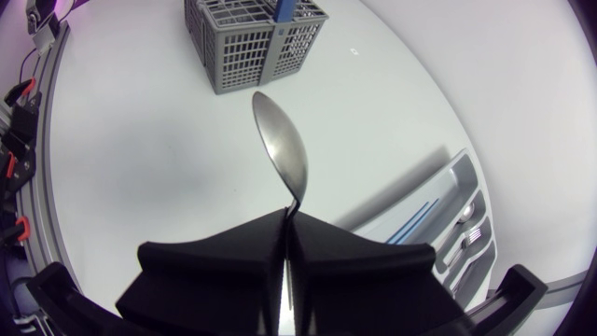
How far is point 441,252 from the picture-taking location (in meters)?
0.281

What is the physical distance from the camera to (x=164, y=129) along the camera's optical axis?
24.1 centimetres

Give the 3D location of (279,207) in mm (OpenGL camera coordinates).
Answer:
(-13, -60, -250)

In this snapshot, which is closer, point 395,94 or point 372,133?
point 372,133

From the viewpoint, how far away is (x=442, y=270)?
23.4 centimetres

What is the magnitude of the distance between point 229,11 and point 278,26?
0.058 metres

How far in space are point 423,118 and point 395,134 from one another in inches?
4.92

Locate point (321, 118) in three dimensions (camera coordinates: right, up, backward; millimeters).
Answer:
(47, 59, -314)

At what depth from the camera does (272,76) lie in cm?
29.1

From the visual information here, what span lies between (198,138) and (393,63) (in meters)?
0.467

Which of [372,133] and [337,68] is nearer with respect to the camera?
[372,133]

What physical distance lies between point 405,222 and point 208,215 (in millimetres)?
287

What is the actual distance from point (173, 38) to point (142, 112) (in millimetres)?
160

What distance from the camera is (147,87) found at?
0.253m

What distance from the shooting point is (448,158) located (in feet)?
1.258

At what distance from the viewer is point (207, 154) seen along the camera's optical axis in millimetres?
248

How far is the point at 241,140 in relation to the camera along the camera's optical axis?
10.48 inches

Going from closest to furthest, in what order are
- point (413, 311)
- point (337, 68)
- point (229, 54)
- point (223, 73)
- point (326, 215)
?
point (413, 311) → point (229, 54) → point (223, 73) → point (326, 215) → point (337, 68)

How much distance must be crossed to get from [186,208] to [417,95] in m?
0.512

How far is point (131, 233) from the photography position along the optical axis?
187 mm

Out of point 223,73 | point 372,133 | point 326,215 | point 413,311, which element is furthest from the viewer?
point 372,133

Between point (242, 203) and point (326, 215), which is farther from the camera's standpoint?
point (326, 215)

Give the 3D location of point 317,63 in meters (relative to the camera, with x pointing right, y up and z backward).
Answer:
(0.050, 0.169, -0.356)
